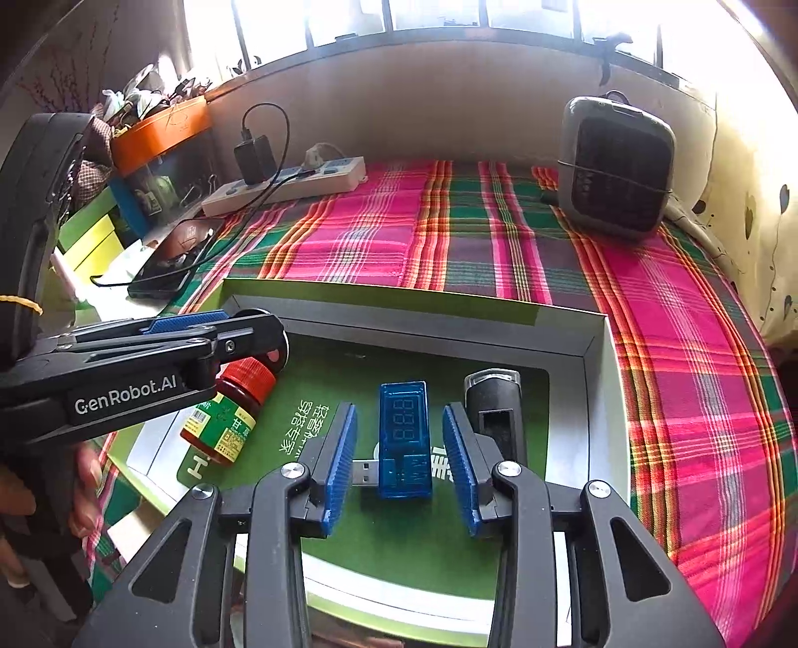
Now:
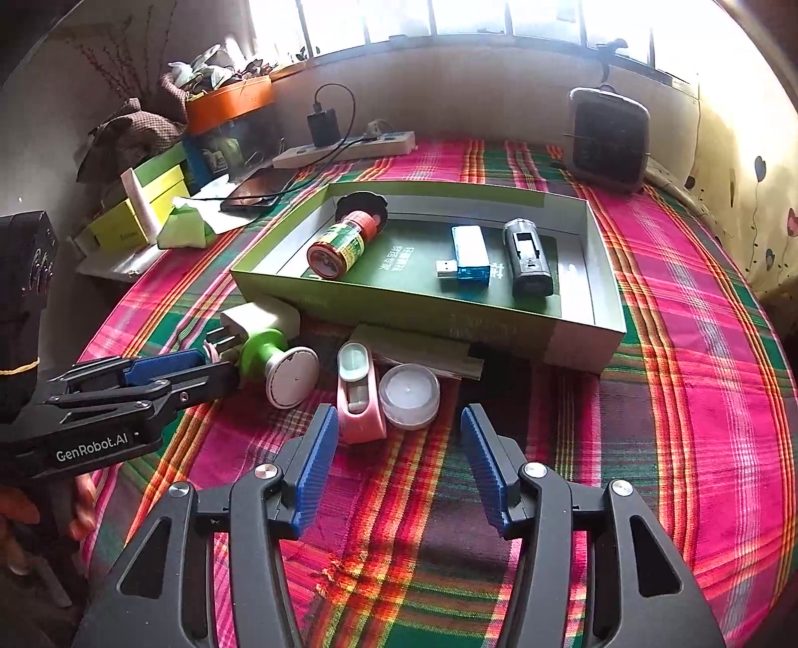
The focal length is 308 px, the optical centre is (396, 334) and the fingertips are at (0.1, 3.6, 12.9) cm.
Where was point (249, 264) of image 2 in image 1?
[121, 454]
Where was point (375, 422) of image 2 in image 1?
out of view
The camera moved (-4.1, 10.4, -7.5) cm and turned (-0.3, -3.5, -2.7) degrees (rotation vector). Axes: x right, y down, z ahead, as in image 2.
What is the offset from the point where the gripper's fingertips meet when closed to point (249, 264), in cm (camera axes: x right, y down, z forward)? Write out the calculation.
Same point in image 1: (121, 454)
Lens distortion: too large to triangulate
Depth ≈ 20.3 cm
Right of the camera ≈ -10.8 cm
Down from the camera ≈ -5.1 cm
From the fingertips = (right, down, depth) − fingertips = (-10.8, -5.1, 20.3) − (0.1, 3.6, 12.9) = (-10.9, -8.7, 7.4) cm
Would closing now pinch that exact spot? no
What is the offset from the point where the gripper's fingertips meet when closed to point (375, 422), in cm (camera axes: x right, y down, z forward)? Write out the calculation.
Same point in image 1: out of view, so can't triangulate
Depth ≈ 12.6 cm
Right of the camera = (x − centre x) × depth / focal length = (375 − 396) × 12.6 / 308 = -0.9 cm
Down from the camera = (y − centre y) × depth / focal length = (422 − 334) × 12.6 / 308 = 3.6 cm
From the fingertips = (right, down, depth) − fingertips = (-0.9, 3.6, 12.6) − (0.1, 3.6, 12.9) = (-1.0, 0.0, -0.3) cm
Would closing now pinch that exact spot? yes
